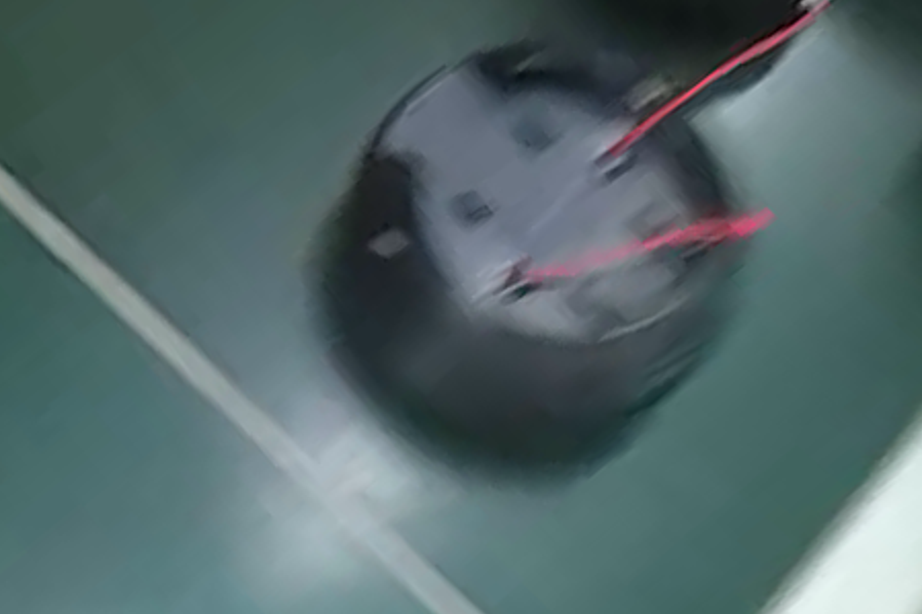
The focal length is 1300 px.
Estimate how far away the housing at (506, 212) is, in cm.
45.6
